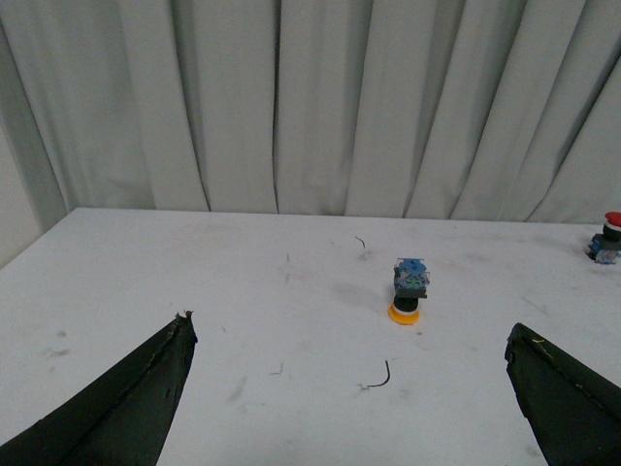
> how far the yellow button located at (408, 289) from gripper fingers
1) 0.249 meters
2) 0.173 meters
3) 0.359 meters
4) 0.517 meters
3) 0.359 meters
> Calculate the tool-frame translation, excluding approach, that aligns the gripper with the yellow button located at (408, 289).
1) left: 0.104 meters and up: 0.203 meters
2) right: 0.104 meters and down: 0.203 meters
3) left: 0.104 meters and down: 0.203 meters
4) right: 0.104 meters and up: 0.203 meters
2) right: 0.104 meters and down: 0.203 meters
